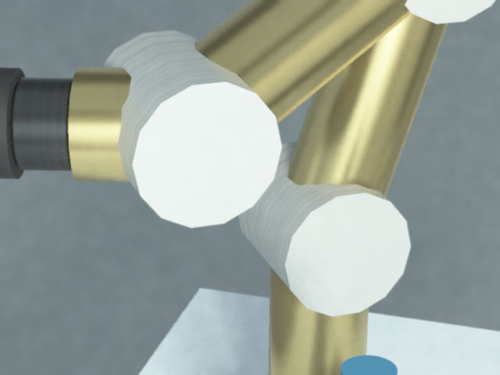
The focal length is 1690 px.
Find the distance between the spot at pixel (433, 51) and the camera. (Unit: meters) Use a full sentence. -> Measured from the camera, the spot at pixel (433, 51) is 1.24 meters away.
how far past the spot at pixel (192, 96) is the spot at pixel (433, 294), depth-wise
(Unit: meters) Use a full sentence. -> Depth-wise, the spot at pixel (433, 294) exceeds the spot at pixel (192, 96) by 2.60 meters.
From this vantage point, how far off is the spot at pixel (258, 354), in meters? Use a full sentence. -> The estimated depth of the spot at pixel (258, 354) from the camera is 1.52 meters.
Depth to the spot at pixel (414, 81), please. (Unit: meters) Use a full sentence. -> The spot at pixel (414, 81) lies at roughly 1.24 meters from the camera.
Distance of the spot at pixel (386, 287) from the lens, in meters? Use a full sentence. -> The distance between the camera and the spot at pixel (386, 287) comes out to 1.27 meters.
